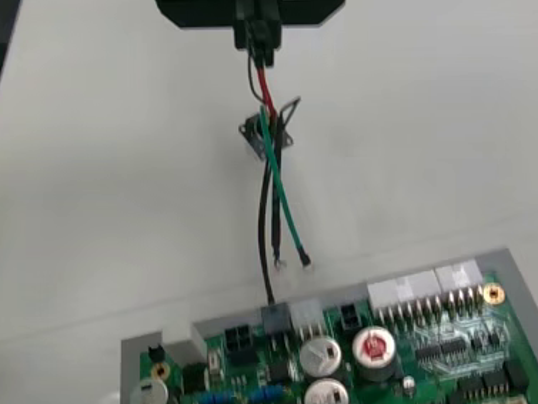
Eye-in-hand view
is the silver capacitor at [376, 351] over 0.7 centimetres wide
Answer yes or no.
yes
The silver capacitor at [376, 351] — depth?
roughly 22.9 centimetres
